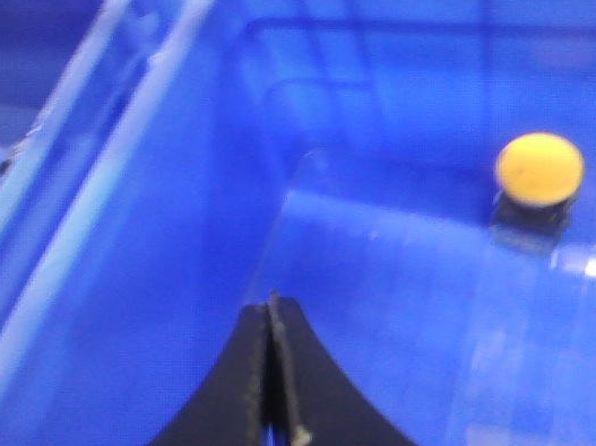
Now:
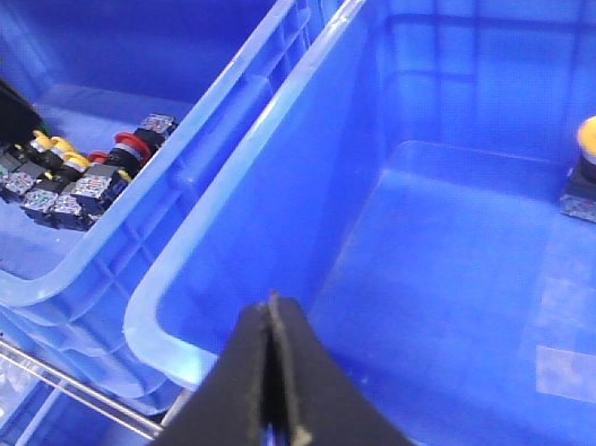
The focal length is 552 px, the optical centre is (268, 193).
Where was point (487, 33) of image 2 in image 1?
[375, 37]
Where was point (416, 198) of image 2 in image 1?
[326, 228]
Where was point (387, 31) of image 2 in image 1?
[250, 40]
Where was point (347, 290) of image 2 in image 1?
hidden
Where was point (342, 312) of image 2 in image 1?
hidden
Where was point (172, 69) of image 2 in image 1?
[32, 81]
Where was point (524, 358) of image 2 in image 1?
out of view
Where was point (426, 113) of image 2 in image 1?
[327, 121]
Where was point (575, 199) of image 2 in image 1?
[506, 228]
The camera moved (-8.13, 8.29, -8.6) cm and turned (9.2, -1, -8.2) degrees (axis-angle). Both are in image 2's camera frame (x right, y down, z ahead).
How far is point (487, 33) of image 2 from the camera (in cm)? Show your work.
Match in image 1: (375, 37)
Lens distortion: small
Without the rotation = (375, 37) rotated by (-9.2, 1, 8.2) degrees = (396, 146)
Shift in y = 146 - 33 = 113 px
Pixels from centre = 146 - 193 = -47 px
Depth = (focal length * move down - pixels from centre * move ahead) / shift = (552 * 8.29 - (-47) * (-8.6)) / 113 = (4576.08 - 404.2) / 113 = 4171.88 / 113 = 36.9 cm
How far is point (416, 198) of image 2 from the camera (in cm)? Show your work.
Match in image 1: (326, 228)
Lens distortion: small
Without the rotation = (326, 228) rotated by (-9.2, 1, 8.2) degrees = (325, 327)
Shift in y = 327 - 198 = 129 px
Pixels from centre = 327 - 193 = 134 px
Depth = (focal length * move down - pixels from centre * move ahead) / shift = (552 * 8.29 - 134 * (-8.6)) / 129 = (4576.08 - (-1152.4)) / 129 = 5728.48 / 129 = 44.4 cm
